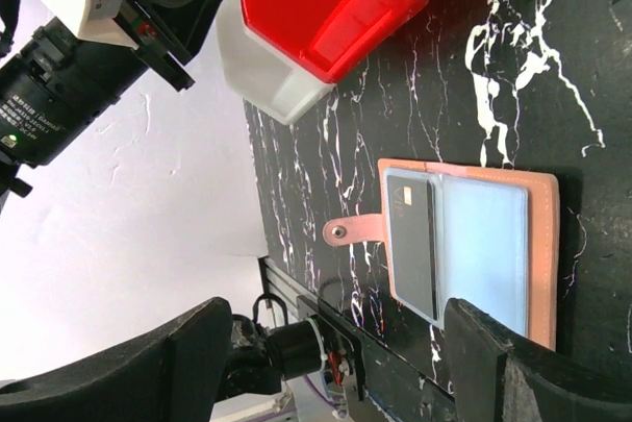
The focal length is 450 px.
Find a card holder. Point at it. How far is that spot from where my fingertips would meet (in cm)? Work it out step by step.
Where the fingertips would meet: at (333, 308), depth ~ 14.9 cm
Card holder: at (496, 205), depth ~ 21.0 cm
Forward = object depth - fingertip depth = 21.0 - 14.9 = 6.1 cm
Right of the fingertips ~ 7.2 cm
Down from the fingertips ~ -4.0 cm
Total distance = sqrt(forward**2 + right**2 + down**2) = sqrt(6.1**2 + 7.2**2 + (-4.0)**2) = 10.2 cm
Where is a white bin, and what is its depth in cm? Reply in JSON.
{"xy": [273, 82], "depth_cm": 38.5}
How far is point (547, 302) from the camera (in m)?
0.192
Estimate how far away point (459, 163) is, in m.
0.243
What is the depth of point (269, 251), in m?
0.755
